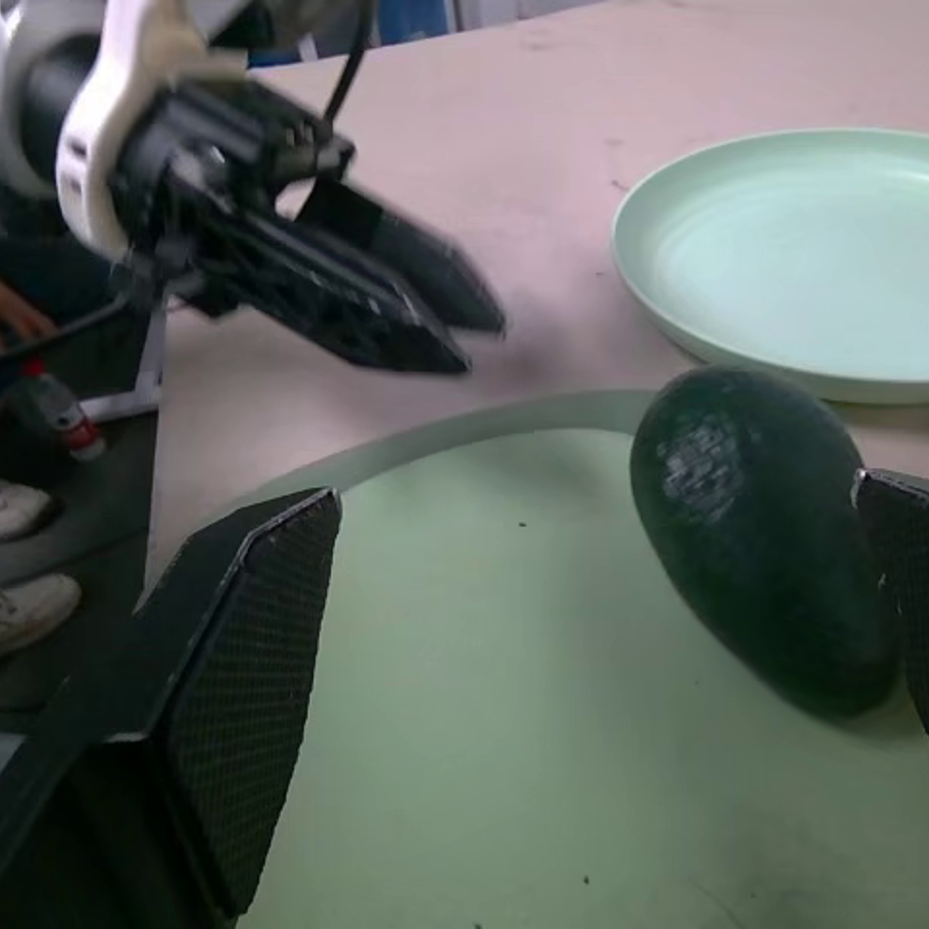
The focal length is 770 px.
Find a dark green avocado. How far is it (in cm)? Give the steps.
Position in the image: (742, 465)
Opposite edges: (724, 368), (794, 701)
Size in the image = √((794 - 724)² + (701 - 368)²) = 340 px
Physical size ≈ 8.3 cm
Depth = focal length × physical size / size in the image = 770 × 8.3 / 340 = 18.8 cm
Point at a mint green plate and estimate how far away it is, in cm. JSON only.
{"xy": [879, 266], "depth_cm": 30.9}
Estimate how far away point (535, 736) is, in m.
0.18
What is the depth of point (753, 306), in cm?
29.8
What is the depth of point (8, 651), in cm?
110.1
